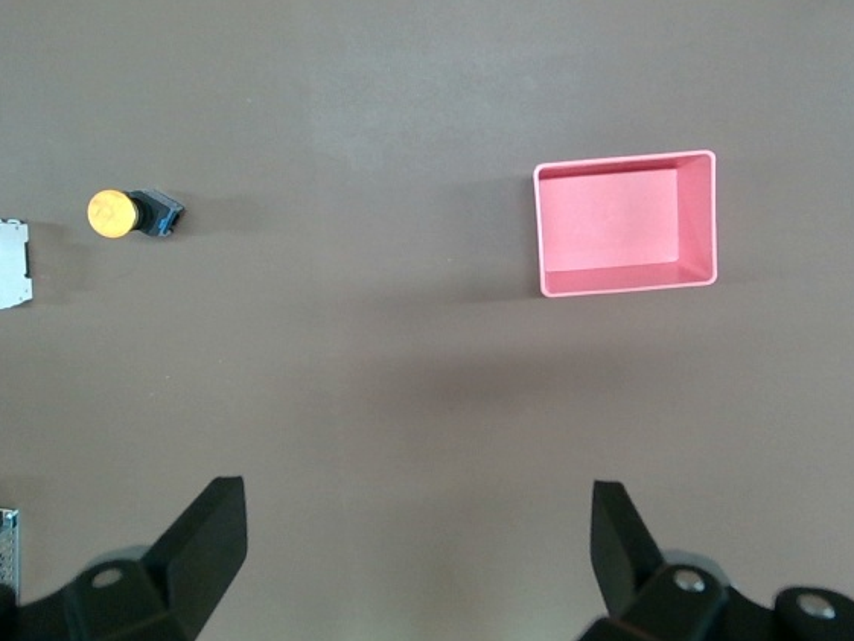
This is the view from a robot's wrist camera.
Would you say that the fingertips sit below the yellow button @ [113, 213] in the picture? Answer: yes
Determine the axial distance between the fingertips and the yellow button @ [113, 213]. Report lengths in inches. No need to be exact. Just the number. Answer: 13
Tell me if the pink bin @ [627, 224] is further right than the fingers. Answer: yes
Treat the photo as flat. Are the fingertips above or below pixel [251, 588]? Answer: above
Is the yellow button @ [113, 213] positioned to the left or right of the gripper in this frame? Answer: left
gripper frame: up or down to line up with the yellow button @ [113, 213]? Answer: up
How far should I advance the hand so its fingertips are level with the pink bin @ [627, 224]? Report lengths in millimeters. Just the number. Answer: 383
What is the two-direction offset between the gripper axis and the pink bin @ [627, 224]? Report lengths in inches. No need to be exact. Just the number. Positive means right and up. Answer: [6, 3]
